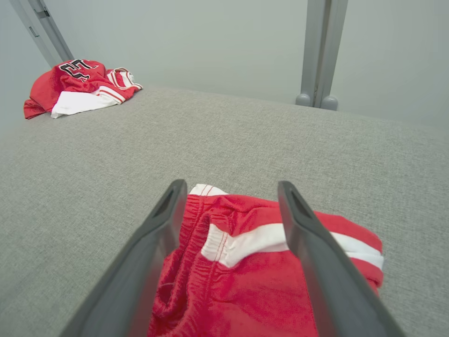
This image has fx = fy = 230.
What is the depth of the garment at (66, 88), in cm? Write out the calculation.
Physical size ≈ 21.9 cm
Opposite edges: (30, 96), (131, 74)
Size in the image = sqrt((131 - 30)^2 + (96 - 74)^2) = 103 px
Distance from the camera = focal length * physical size / size in the image = 230 * 21.9 / 103 = 48.9 cm
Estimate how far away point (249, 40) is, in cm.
59.7
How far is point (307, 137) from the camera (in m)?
0.29
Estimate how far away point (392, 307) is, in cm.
15.3
